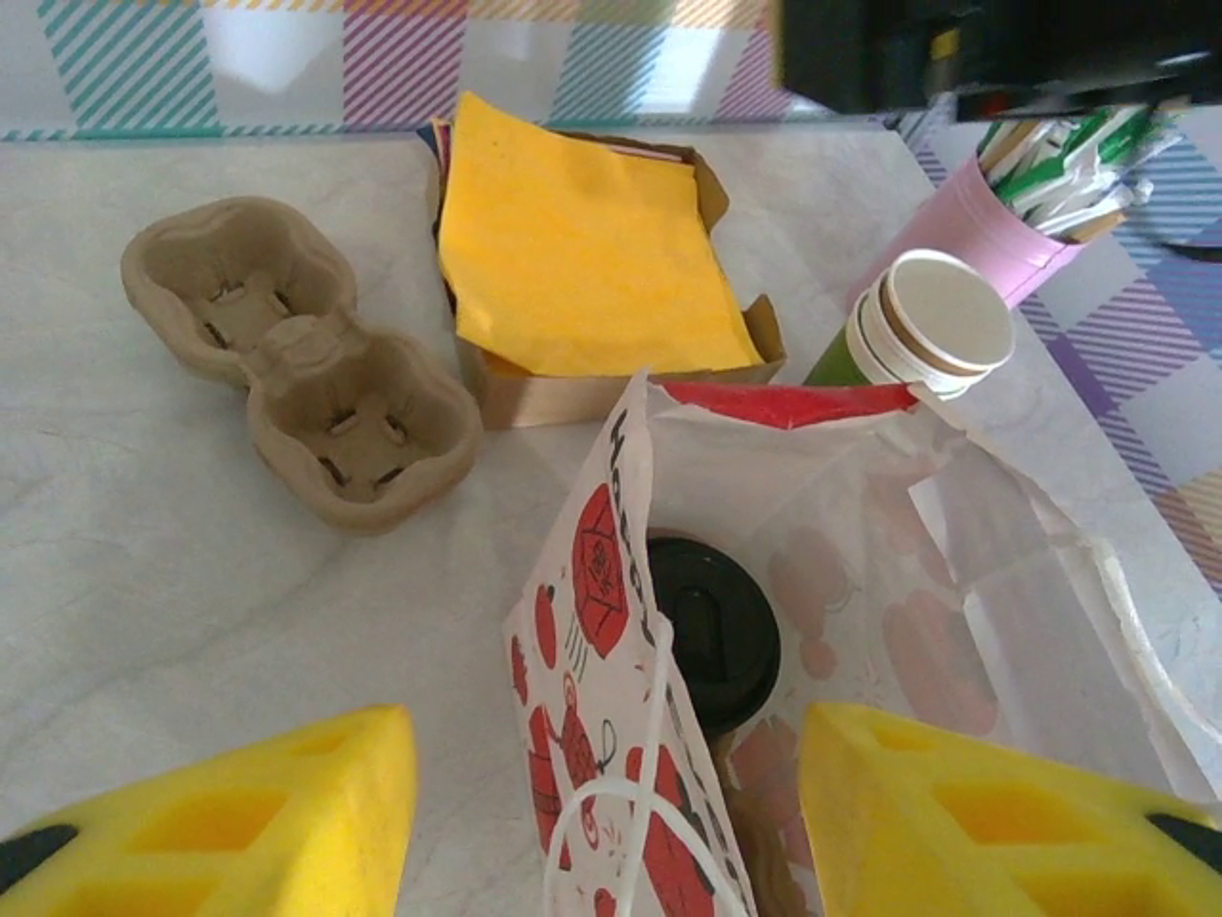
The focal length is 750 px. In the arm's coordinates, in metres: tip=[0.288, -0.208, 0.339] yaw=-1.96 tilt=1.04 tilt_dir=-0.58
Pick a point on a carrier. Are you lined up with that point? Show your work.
Carrier: at (306, 363)
Spot straight below the gripper: (392, 873)
Offset right in the image ≈ -0.081 m
Offset up in the image ≈ 0.233 m
Image right, in the arm's axes = (cos(yaw), sin(yaw)) = (cos(-1.96), sin(-1.96)) = (-0.379, -0.925)
Image up, in the arm's axes = (-sin(yaw), cos(yaw)) = (0.925, -0.379)
Move = offset right × image right + offset up × image up = -0.081 × (-0.379, -0.925) + 0.233 × (0.925, -0.379) = (0.246, -0.013) m
Goal = tip + move = (0.288, -0.208) + (0.246, -0.013) = (0.534, -0.221) m
Distance to move = √(0.246² + (-0.013)²) = 0.246 m
Lined up (within 0.02 m)? 0.246 ≥ 0.02, so no
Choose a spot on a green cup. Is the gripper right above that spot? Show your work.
Green cup: at (936, 316)
Spot straight below the gripper: (392, 873)
Offset right in the image ≈ 0.260 m
Offset up in the image ≈ 0.282 m
Image right, in the arm's axes = (cos(yaw), sin(yaw)) = (cos(-1.96), sin(-1.96)) = (-0.379, -0.925)
Image up, in the arm's axes = (-sin(yaw), cos(yaw)) = (0.925, -0.379)
Move = offset right × image right + offset up × image up = 0.260 × (-0.379, -0.925) + 0.282 × (0.925, -0.379) = (0.162, -0.347) m
Goal = tip + move = (0.288, -0.208) + (0.162, -0.347) = (0.450, -0.555) m
Distance to move = √(0.162² + (-0.347)²) = 0.383 m
Lined up (within 0.02 m)? 0.383 ≥ 0.02, so no
